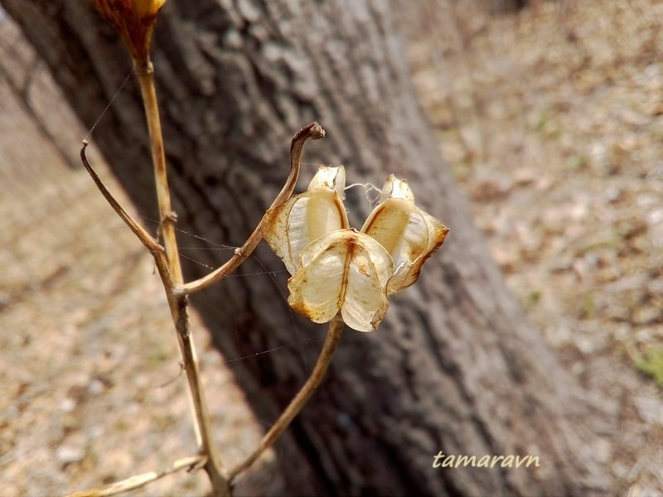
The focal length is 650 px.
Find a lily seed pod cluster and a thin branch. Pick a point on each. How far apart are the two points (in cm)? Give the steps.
Lily seed pod cluster: at (349, 250), depth ≈ 10.5 cm
Thin branch: at (257, 232), depth ≈ 10.6 cm
Difference in the image plane ≈ 1.5 cm
Depth difference = 10.6 - 10.5 = 0.1 cm
Total distance = √(difference in the image plane² + depth difference²) = √(1.5² + 0.1²) = 1.5 cm
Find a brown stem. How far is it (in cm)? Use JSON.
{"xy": [158, 165], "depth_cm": 12.7}
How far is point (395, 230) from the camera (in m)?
0.11
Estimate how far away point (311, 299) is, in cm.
10.6
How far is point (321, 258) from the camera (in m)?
0.10
